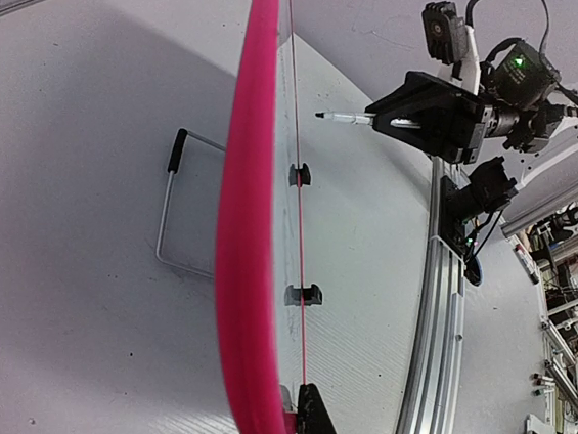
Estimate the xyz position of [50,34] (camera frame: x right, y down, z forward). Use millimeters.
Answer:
(-301, -230, 326)

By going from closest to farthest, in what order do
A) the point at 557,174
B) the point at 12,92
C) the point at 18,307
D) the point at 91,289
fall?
the point at 18,307
the point at 91,289
the point at 12,92
the point at 557,174

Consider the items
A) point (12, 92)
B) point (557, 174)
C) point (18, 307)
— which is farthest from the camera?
point (557, 174)

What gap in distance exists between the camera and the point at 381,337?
0.40 metres

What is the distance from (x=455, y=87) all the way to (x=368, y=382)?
0.32 meters

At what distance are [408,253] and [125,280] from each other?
40.7 cm

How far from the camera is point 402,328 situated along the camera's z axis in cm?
43.0

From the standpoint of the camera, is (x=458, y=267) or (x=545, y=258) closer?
(x=458, y=267)

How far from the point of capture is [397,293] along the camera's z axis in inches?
17.98

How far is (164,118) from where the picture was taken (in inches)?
14.57

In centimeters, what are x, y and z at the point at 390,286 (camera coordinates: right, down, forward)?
(13.8, 9.4, 45.4)

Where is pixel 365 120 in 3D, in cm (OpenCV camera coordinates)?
(6.5, -8.2, 28.4)

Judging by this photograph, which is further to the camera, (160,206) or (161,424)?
(160,206)

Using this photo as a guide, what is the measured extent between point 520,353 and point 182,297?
0.71 meters

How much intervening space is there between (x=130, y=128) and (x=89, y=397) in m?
0.27

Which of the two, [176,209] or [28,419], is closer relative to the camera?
[28,419]

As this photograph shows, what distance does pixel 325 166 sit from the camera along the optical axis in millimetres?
496

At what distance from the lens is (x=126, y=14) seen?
1.370 ft

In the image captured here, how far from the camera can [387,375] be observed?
14.79 inches

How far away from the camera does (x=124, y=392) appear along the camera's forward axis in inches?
8.74

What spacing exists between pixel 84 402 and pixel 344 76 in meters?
0.72

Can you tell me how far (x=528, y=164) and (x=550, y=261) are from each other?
131.1 centimetres

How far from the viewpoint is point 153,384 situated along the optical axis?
0.781 feet
